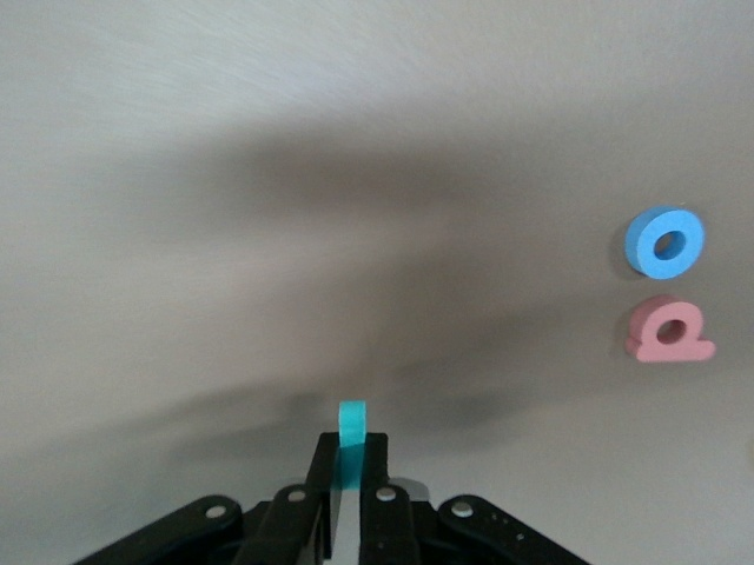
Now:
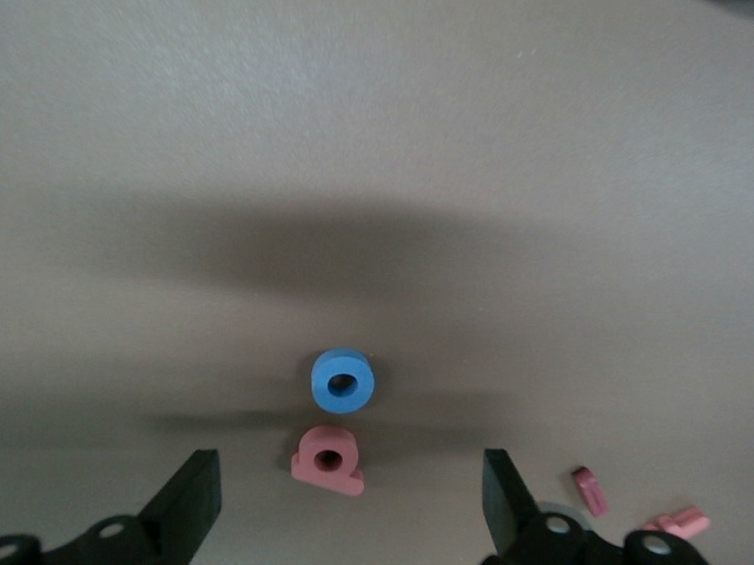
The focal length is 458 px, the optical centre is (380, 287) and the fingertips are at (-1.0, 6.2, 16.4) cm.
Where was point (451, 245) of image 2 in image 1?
out of view
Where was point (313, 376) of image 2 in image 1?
[635, 248]
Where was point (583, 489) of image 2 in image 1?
out of view
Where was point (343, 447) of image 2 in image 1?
[683, 312]
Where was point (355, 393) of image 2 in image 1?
[685, 248]
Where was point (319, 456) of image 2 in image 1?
[661, 329]
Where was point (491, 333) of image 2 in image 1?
out of view
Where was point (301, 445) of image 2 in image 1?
[633, 327]
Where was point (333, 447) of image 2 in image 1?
[673, 316]
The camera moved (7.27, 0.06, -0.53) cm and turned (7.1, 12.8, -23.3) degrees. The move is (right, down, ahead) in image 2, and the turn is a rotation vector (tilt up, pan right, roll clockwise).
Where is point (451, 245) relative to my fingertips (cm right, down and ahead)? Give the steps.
Match in image 1: out of view, so can't triangulate
Estimated depth ~ 17.8 cm
Right of the camera = (x - centre x) * depth / focal length = (451 - 380) * 17.8 / 458 = 2.8 cm
Down from the camera = (y - centre y) * depth / focal length = (245 - 287) * 17.8 / 458 = -1.6 cm
Offset = (right, down, depth) - fingertips = (2.8, -1.6, 17.8) - (-1.0, 6.2, 16.4) = (3.8, -7.8, 1.4) cm
Is that point where the fingertips would close? no
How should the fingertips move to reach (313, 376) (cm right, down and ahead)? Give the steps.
Match in image 1: (635, 248)
Lens distortion: small
With the camera's turn undone = (635, 248) rotated by (-7.1, -12.8, 23.3) degrees = (502, 381)
Disparity in x = 502 - 313 = 189 px
Pixels from centre = 502 - 380 = 122 px
Depth = (focal length * move right - pixels from centre * move ahead) / disparity = (458 * 7.27 - 122 * (-0.53)) / 189 = (3329.66 - (-64.66)) / 189 = 3394.32 / 189 = 18.0 cm
Right of the camera = (x - centre x) * depth / focal length = (313 - 380) * 18.0 / 458 = -2.6 cm
Down from the camera = (y - centre y) * depth / focal length = (376 - 287) * 18.0 / 458 = 3.5 cm
Offset = (right, down, depth) - fingertips = (-2.6, 3.5, 18.0) - (-1.0, 6.2, 16.4) = (-1.6, -2.7, 1.6) cm
Is that point where the fingertips would close? no
